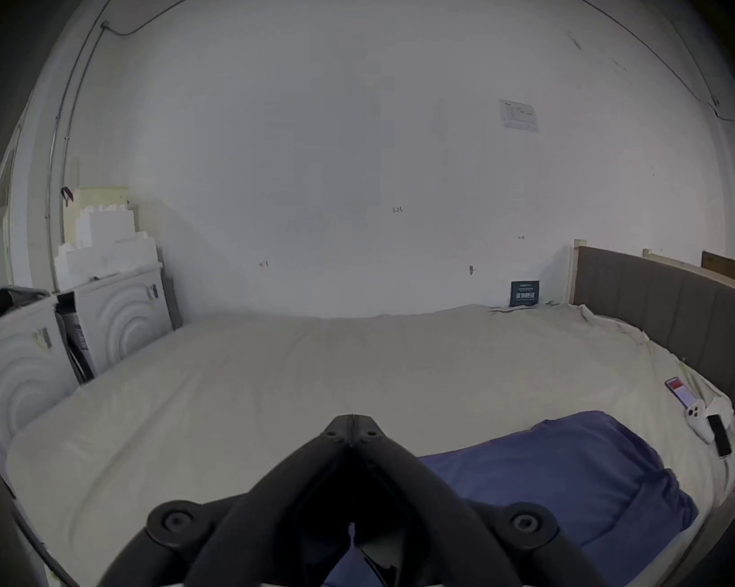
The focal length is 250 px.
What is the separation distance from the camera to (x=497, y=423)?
415mm

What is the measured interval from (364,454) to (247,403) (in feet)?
1.791

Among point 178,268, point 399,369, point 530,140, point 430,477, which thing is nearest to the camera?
point 430,477

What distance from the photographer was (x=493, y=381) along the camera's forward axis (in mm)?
550

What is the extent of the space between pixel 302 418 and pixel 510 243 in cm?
114.2

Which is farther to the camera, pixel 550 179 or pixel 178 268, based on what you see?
pixel 178 268

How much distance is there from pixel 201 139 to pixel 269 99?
0.427 metres

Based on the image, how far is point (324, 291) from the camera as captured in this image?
117.2 cm

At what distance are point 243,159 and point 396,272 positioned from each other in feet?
3.033

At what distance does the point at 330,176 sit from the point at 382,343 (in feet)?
2.477

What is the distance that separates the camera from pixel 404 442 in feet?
1.310

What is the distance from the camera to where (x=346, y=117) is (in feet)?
3.214

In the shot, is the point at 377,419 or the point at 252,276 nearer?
the point at 377,419

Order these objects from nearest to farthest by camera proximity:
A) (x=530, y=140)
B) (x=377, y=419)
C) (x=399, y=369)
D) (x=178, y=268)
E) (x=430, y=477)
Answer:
(x=430, y=477), (x=377, y=419), (x=399, y=369), (x=530, y=140), (x=178, y=268)

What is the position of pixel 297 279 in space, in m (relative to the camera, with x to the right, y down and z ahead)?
(-0.331, -0.066, 1.165)

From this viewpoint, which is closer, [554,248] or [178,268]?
[554,248]

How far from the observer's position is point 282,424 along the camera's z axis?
0.445m

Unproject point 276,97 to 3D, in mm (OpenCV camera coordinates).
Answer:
(-427, -972, 951)

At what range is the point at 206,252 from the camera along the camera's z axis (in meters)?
1.148

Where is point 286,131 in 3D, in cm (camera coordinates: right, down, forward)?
(-36.5, -76.9, 99.9)

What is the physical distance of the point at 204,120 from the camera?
3.186 feet

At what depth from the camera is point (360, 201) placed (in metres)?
1.073

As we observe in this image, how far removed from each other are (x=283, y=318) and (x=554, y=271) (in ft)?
4.538
